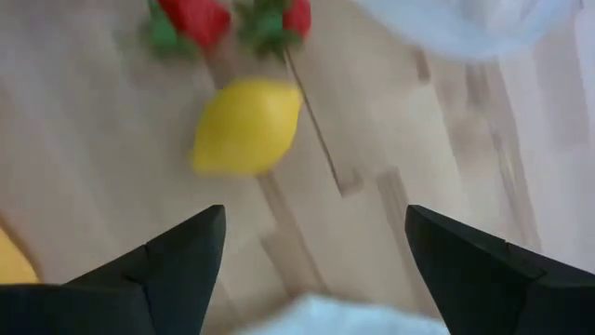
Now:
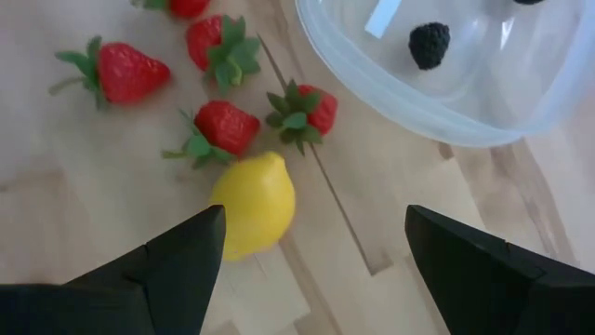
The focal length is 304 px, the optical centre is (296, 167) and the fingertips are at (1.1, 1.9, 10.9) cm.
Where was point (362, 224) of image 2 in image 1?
[336, 143]
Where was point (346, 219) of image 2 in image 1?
[320, 136]
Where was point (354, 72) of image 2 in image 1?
out of view
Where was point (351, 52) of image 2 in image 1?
out of view
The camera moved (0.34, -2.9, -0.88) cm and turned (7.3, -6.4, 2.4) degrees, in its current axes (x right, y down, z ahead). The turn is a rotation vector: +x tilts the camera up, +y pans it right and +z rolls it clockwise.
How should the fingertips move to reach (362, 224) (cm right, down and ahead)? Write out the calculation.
In image 1: (336, 143)
Lens distortion: small
Without the rotation = (336, 143) rotated by (-7.3, 6.4, -2.4) degrees = (371, 179)
Shift in y = 179 - 224 = -45 px
Pixels from centre = 179 - 167 = 12 px
Depth = (focal length * move down - pixels from centre * move ahead) / shift = (304 * (-2.9) - 12 * (-0.88)) / (-45) = (-881.6 - (-10.56)) / (-45) = -871.04 / (-45) = 19.4 cm
Right of the camera = (x - centre x) * depth / focal length = (362 - 296) * 19.4 / 304 = 4.2 cm
Down from the camera = (y - centre y) * depth / focal length = (224 - 167) * 19.4 / 304 = 3.6 cm
From the fingertips = (right, down, depth) - fingertips = (4.2, 3.6, 19.4) - (1.1, 1.9, 10.9) = (3.1, 1.7, 8.5) cm
Between the fingers? no
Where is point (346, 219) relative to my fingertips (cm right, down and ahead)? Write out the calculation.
In image 1: (320, 136)
Lens distortion: small
Without the rotation = (320, 136) rotated by (-7.3, 6.4, -2.4) degrees = (354, 173)
Shift in y = 173 - 219 = -46 px
Pixels from centre = 173 - 167 = 6 px
Depth = (focal length * move down - pixels from centre * move ahead) / shift = (304 * (-2.9) - 6 * (-0.88)) / (-46) = (-881.6 - (-5.28)) / (-46) = -876.32 / (-46) = 19.1 cm
Right of the camera = (x - centre x) * depth / focal length = (346 - 296) * 19.1 / 304 = 3.1 cm
Down from the camera = (y - centre y) * depth / focal length = (219 - 167) * 19.1 / 304 = 3.3 cm
From the fingertips = (right, down, depth) - fingertips = (3.1, 3.3, 19.1) - (1.1, 1.9, 10.9) = (2.0, 1.4, 8.2) cm
Between the fingers? no
